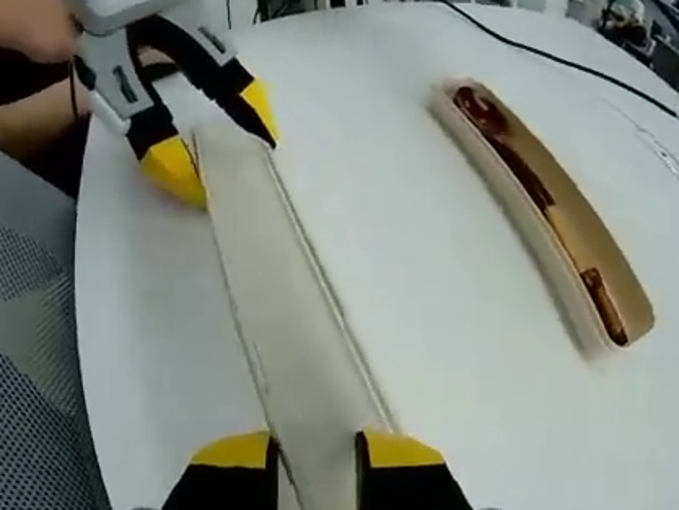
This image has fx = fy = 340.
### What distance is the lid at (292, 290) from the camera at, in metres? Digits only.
0.167

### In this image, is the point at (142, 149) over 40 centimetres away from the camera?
no

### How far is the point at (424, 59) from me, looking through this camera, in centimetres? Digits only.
33.4

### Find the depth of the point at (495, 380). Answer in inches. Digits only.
5.6

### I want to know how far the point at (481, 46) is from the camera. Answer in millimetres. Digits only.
376

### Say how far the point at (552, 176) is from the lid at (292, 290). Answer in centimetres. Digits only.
18.6

